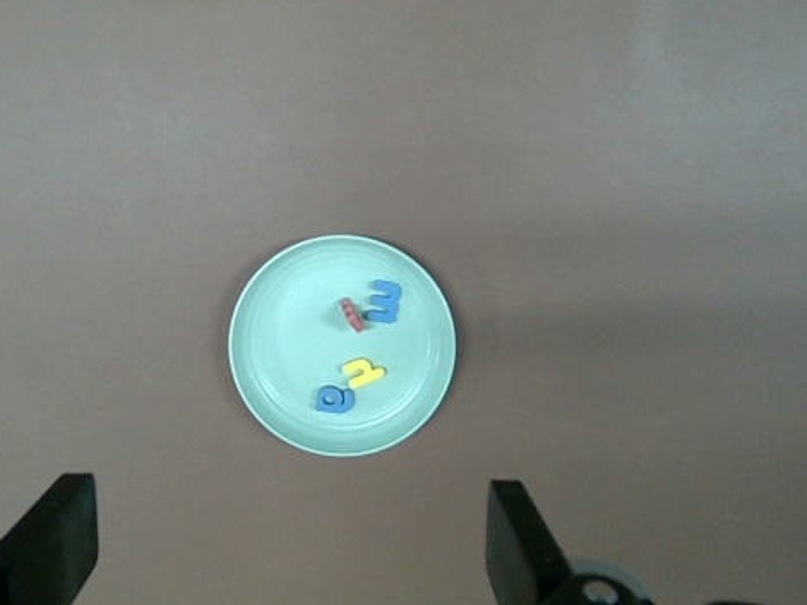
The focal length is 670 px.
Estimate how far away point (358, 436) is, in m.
0.605
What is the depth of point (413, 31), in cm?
57.7
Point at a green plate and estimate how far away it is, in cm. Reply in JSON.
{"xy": [280, 355], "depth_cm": 61.1}
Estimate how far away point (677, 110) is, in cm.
57.9
